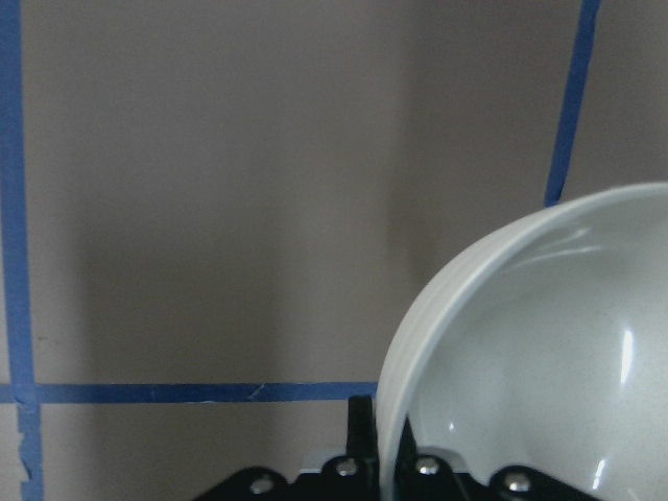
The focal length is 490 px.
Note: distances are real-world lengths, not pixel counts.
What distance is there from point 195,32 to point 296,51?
4.2cm

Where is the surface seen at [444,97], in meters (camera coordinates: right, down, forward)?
(0.046, -0.069, 0.221)

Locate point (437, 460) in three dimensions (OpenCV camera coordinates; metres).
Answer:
(0.021, 0.047, 0.109)

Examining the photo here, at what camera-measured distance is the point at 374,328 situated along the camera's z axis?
9.82 inches

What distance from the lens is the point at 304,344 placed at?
0.809ft

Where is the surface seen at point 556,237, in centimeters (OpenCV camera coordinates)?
(7.2, -0.4, 16.5)

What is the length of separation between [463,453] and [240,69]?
0.18 metres

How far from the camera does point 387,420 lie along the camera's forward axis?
0.425 feet

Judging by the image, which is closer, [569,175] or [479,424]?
[479,424]

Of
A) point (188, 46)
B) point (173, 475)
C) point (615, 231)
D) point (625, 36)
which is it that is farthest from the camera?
point (173, 475)

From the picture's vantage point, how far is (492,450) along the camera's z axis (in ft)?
0.60

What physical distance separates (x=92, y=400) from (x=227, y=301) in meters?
0.08

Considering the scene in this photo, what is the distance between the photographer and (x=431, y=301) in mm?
152

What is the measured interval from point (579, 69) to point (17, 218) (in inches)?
10.21

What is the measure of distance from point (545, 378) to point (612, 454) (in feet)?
0.13

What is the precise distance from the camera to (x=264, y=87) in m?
0.21

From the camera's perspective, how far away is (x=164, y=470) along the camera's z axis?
9.92 inches

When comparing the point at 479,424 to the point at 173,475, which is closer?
the point at 479,424

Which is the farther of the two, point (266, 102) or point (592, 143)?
point (592, 143)

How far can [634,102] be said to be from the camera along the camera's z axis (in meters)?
0.23

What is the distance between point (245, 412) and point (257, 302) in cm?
6.1

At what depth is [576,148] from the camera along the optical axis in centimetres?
23.6

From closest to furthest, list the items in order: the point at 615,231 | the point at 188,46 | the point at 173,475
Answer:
the point at 615,231, the point at 188,46, the point at 173,475
